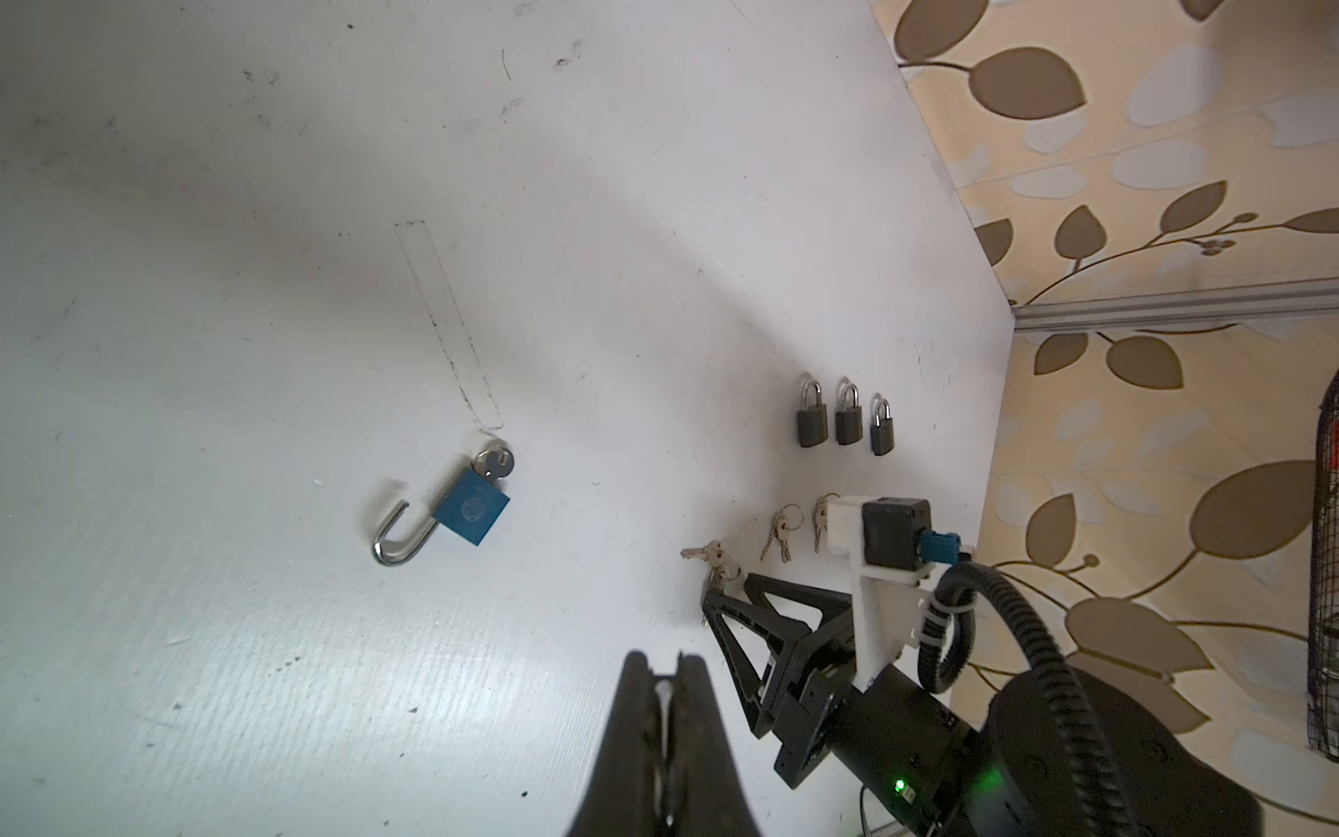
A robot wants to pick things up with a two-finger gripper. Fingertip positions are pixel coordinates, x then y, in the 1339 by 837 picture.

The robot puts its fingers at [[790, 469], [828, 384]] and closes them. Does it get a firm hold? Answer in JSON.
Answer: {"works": true}

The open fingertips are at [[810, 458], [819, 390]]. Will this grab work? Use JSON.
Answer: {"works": true}

